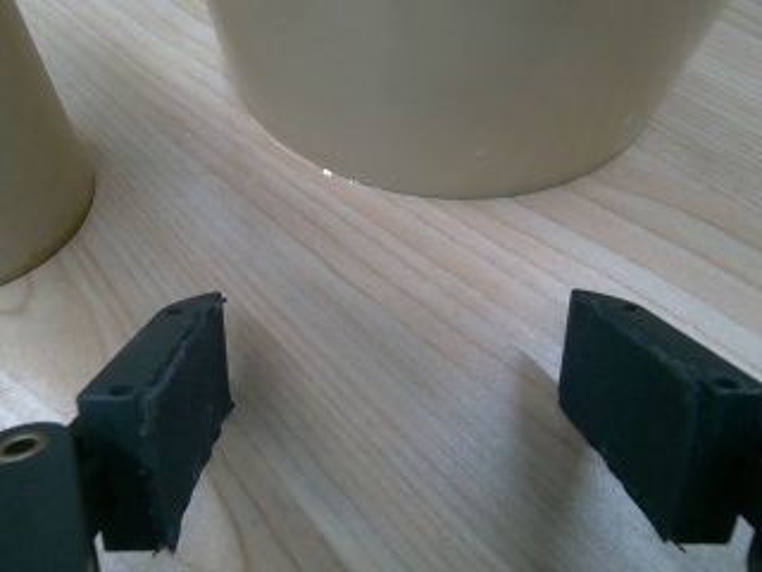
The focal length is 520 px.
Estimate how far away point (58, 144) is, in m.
0.115
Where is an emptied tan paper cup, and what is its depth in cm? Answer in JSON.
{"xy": [446, 98], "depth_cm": 10.6}
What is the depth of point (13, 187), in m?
0.105
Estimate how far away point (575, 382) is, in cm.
8.9
